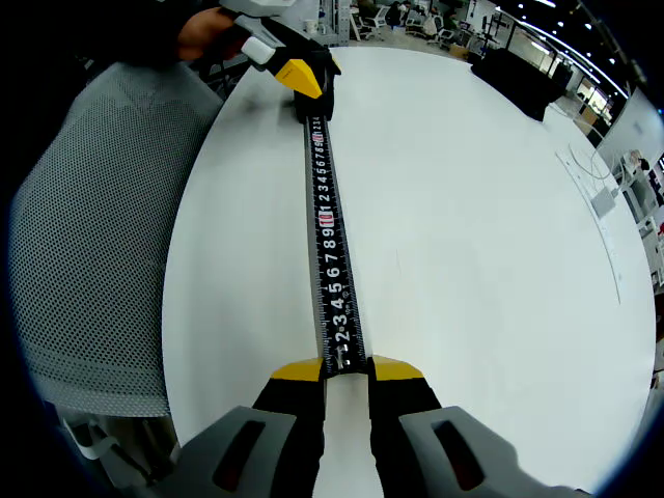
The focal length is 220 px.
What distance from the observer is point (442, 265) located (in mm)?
146

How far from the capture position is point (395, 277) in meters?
0.144

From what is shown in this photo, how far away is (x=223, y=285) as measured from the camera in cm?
14.4

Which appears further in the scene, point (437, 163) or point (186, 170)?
point (186, 170)

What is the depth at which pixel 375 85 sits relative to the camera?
26.0cm

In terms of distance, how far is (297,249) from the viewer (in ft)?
0.503

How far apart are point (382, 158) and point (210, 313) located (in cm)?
19.5

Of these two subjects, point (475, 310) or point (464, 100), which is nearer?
point (475, 310)

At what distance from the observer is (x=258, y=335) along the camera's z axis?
0.426ft

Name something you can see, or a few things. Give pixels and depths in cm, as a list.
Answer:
- blade (330,238): 14.8 cm

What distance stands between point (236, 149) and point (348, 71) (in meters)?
0.261

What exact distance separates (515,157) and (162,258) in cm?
43.9

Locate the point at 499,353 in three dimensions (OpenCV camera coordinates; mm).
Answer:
(116, 72, 118)

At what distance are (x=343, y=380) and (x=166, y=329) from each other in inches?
5.65

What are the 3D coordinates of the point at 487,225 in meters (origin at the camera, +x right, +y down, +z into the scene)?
(0.127, -0.025, 0.159)

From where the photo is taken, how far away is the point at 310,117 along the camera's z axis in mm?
209

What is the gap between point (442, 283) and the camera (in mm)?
141

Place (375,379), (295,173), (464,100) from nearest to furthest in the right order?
(375,379)
(295,173)
(464,100)
